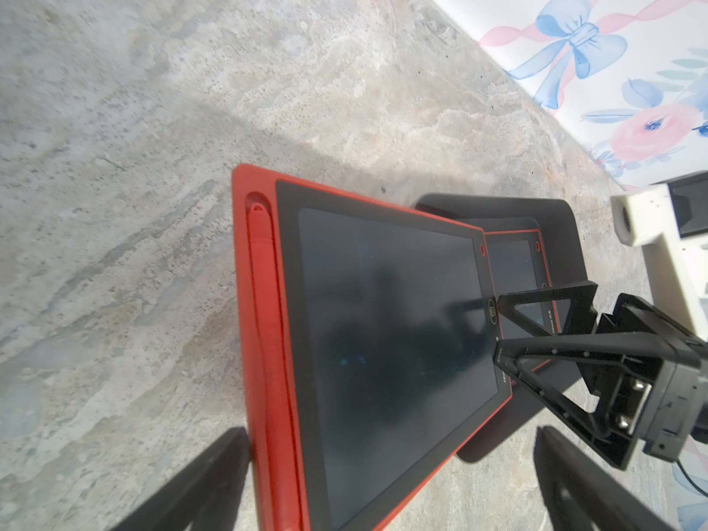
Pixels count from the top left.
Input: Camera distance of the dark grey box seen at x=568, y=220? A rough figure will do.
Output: 35 centimeters.
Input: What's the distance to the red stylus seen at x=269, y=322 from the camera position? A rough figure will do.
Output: 9 centimeters.
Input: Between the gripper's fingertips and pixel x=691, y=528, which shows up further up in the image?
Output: The gripper's fingertips.
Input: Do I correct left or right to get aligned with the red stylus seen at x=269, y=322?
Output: Left.
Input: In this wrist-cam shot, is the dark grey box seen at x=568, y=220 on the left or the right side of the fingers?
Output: Right.
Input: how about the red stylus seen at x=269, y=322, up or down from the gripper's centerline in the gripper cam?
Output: Up.
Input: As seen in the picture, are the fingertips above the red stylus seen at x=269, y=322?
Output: No.
